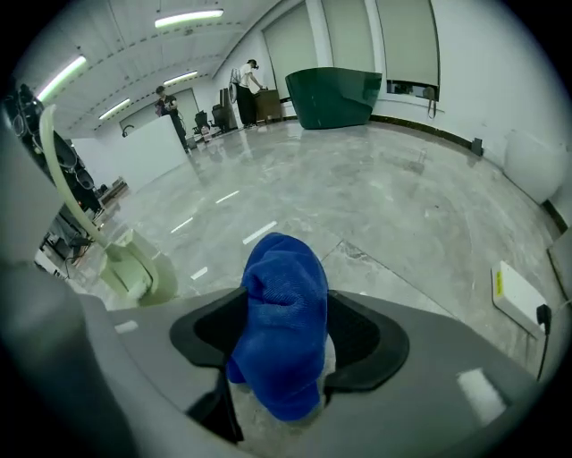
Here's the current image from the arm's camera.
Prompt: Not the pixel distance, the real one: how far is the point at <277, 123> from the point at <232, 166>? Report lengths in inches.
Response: I get 97.1 inches.

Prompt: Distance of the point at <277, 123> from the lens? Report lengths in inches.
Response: Roughly 93.8 inches from the viewpoint.

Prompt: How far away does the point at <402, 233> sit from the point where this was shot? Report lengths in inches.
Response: Roughly 7.9 inches from the viewpoint.

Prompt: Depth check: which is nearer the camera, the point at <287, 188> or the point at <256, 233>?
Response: Looks like the point at <256, 233>.

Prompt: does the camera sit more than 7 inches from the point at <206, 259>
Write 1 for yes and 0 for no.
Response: 1

